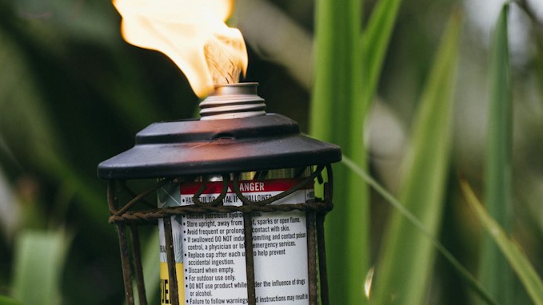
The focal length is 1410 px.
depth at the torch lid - 57 centimetres
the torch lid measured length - 10 centimetres
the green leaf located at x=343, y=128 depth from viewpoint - 70 centimetres
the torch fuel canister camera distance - 57 centimetres
